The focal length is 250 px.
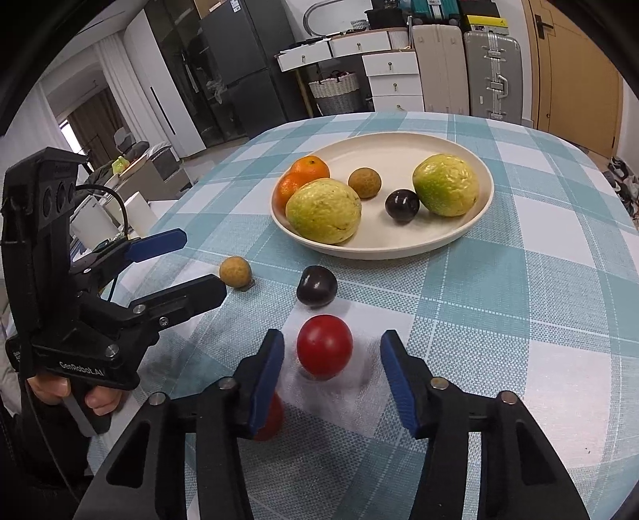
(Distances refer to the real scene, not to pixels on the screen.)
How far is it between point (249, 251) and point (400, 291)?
0.470 feet

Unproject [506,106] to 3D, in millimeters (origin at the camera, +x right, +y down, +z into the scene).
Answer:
(1092, -1059, 949)

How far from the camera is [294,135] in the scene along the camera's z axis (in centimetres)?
42.6

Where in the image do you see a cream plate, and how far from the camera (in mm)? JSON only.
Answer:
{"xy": [399, 136], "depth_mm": 254}

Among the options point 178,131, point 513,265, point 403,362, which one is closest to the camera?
point 403,362

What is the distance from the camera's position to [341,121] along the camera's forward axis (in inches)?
16.45

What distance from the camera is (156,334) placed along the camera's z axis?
117 millimetres

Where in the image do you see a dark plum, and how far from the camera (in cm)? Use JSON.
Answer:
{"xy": [316, 287], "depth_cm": 15.1}

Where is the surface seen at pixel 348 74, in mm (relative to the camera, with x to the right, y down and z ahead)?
(130, -1508, 1370)

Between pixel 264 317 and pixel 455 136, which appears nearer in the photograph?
pixel 264 317

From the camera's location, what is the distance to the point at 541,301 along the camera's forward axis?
0.118 m

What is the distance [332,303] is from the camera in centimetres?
16.2

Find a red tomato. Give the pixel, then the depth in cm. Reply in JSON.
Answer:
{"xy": [324, 346], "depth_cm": 11.7}

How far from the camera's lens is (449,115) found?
355 mm

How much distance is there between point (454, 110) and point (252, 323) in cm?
177.7

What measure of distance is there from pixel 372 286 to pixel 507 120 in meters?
1.718

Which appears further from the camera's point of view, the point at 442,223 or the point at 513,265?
the point at 442,223

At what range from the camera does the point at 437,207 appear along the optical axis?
16.4cm

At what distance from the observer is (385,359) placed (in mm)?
106

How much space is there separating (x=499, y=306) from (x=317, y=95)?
200.6 centimetres

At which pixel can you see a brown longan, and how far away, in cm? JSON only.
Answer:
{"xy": [236, 272], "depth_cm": 17.9}
